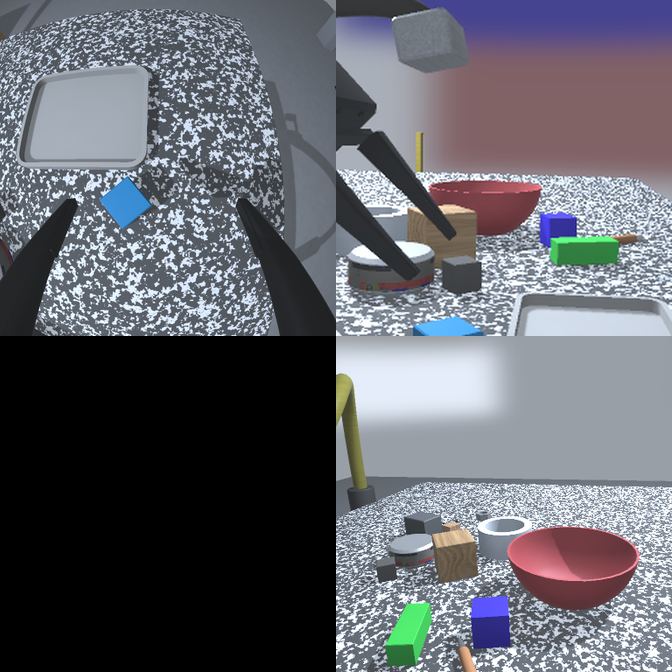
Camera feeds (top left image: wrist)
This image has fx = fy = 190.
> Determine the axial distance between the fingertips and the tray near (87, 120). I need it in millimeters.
123 mm
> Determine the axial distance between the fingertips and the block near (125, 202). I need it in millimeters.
39 mm
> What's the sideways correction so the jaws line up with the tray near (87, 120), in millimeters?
Left by 80 mm
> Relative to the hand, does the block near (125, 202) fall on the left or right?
Left
